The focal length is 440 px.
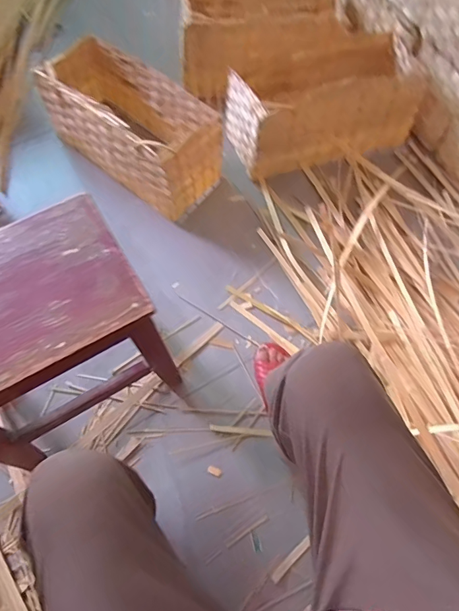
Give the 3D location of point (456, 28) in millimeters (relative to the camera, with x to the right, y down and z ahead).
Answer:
(489, -597, 944)

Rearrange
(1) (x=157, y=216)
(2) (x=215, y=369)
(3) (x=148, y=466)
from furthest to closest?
(1) (x=157, y=216) > (2) (x=215, y=369) > (3) (x=148, y=466)

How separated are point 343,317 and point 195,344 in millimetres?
321

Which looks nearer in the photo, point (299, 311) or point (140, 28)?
point (299, 311)

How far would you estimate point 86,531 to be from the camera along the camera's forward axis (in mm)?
384

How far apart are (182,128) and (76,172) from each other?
29.0 cm

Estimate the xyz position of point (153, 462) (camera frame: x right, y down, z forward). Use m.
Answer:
(-0.143, 0.298, 0.831)

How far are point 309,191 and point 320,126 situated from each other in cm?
15.5

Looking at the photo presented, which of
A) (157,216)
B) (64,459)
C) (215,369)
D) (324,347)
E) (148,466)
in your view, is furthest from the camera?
(157,216)

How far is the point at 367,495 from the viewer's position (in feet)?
1.206

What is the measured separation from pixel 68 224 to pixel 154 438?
0.455 metres

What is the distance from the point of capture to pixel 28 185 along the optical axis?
1.106 metres

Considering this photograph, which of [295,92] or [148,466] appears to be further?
[295,92]

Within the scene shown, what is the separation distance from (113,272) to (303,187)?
684mm

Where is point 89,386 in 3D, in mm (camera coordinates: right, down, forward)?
(-289, 167, 904)

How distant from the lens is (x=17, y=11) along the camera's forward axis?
139.6 cm

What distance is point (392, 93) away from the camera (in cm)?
100.9

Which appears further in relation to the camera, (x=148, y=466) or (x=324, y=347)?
(x=148, y=466)

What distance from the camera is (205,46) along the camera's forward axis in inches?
40.80

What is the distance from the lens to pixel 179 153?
3.010ft

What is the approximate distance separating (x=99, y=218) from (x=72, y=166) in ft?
1.985

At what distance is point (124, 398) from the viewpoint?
2.894 feet

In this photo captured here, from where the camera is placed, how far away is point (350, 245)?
964 millimetres
